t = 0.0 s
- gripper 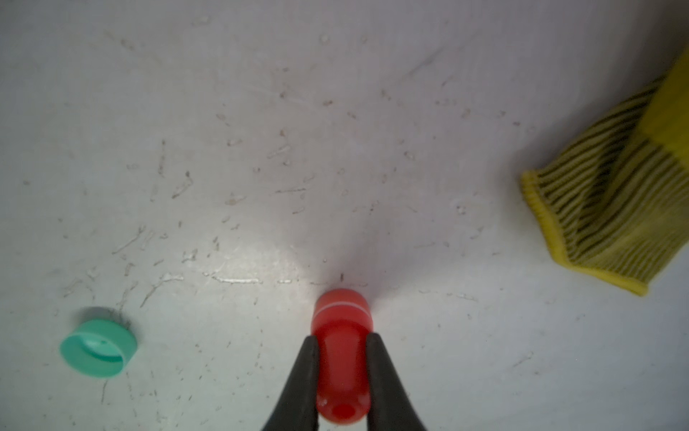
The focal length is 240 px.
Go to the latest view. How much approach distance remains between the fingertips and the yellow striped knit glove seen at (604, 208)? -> 1.1cm
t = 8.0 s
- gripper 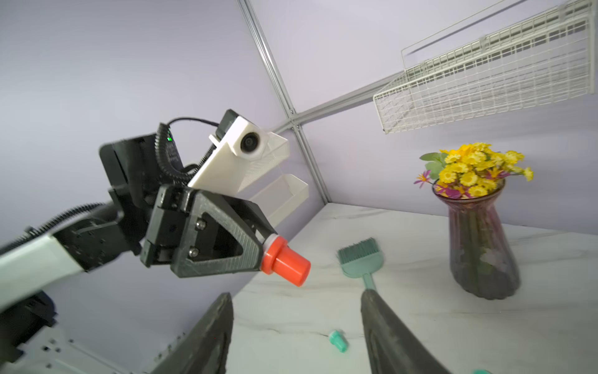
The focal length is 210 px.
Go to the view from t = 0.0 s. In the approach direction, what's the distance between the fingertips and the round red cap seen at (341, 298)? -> 1.3cm
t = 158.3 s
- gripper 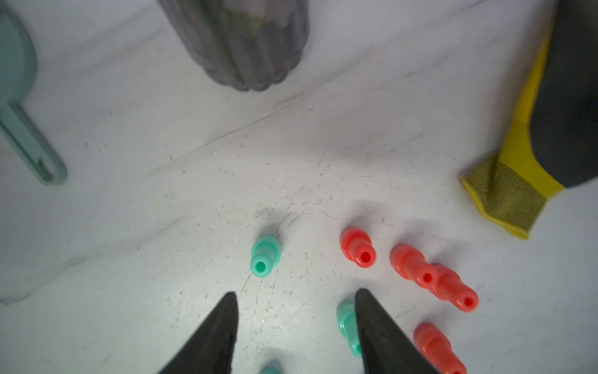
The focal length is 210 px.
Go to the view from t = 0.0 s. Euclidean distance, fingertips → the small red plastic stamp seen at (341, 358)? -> 1.3cm
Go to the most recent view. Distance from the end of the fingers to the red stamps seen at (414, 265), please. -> 11.9cm
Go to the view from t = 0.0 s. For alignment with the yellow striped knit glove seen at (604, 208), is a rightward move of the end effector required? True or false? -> true
